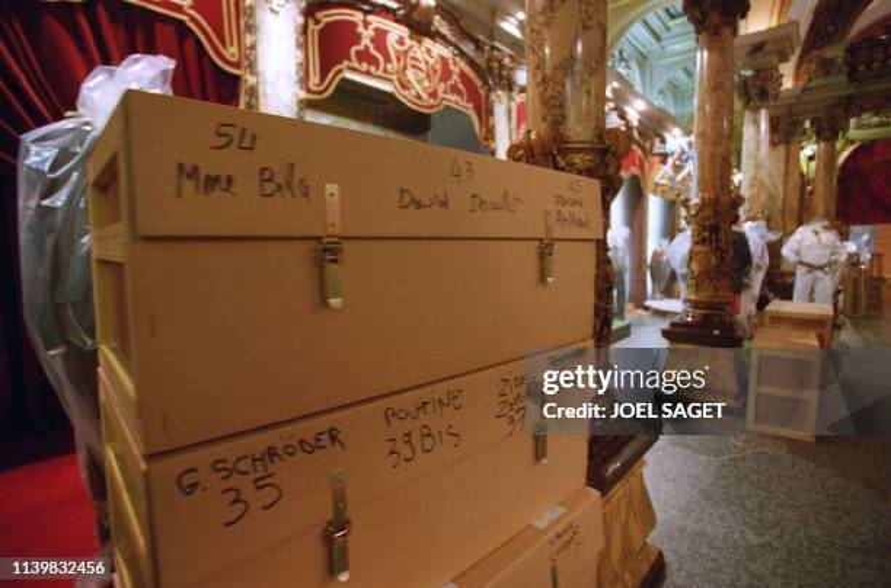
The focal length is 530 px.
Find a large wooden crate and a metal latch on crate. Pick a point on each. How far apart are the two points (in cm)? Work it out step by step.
Large wooden crate: at (316, 267), depth ≈ 78.3 cm
Metal latch on crate: at (332, 249), depth ≈ 78.3 cm
Offset across the image ≈ 3.5 cm
Depth offset = 78.3 - 78.3 = 0.0 cm
Total distance = sqrt(offset across the image^2 + depth offset^2) = sqrt(3.5^2 + 0.0^2) = 3.5 cm
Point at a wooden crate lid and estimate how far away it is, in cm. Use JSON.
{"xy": [305, 169], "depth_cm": 75.8}
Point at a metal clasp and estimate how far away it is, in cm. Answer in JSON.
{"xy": [338, 529], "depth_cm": 82.0}
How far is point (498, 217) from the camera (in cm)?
104.7
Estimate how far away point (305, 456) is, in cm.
78.8
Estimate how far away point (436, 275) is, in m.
0.945
